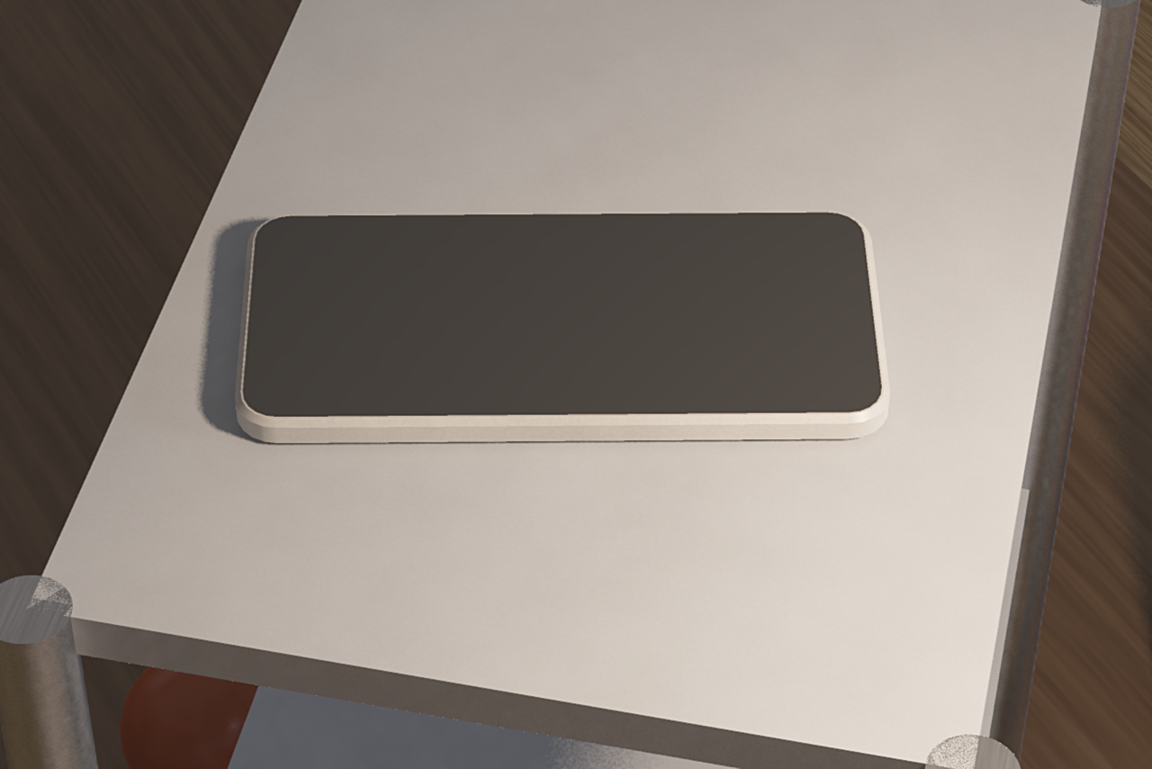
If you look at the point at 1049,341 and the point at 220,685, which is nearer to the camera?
the point at 1049,341

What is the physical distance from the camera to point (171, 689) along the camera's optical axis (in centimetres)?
112.9

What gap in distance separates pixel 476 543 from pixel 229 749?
1.371 feet

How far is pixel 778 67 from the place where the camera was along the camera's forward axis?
852 mm

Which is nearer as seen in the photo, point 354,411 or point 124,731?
point 354,411

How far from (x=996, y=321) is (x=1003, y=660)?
296 mm

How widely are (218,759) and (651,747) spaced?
0.449 meters

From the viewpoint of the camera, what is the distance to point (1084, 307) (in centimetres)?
95.1

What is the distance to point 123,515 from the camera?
736 mm

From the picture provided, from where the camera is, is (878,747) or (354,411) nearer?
(878,747)

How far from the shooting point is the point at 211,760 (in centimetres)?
112.5

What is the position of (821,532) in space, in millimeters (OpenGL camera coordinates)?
(55, -33, -733)

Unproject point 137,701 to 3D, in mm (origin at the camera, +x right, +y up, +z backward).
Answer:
(-153, -110, -1135)

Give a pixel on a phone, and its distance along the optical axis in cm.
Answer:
(561, 328), 76.9 cm

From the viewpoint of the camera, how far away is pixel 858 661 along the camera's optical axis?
2.317ft

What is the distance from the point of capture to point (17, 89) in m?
1.449

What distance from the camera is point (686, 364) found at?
0.760 m
